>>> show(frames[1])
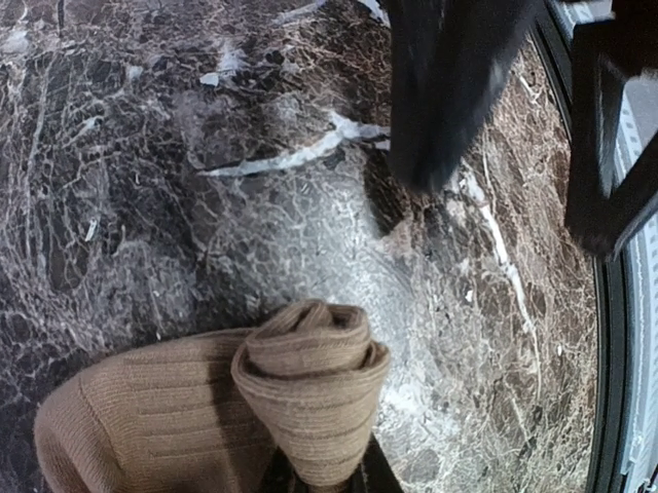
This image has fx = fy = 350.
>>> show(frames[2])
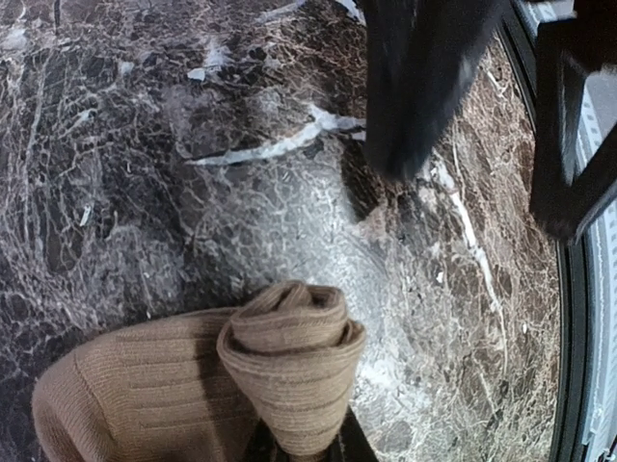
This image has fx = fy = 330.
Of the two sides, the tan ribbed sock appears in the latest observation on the left.
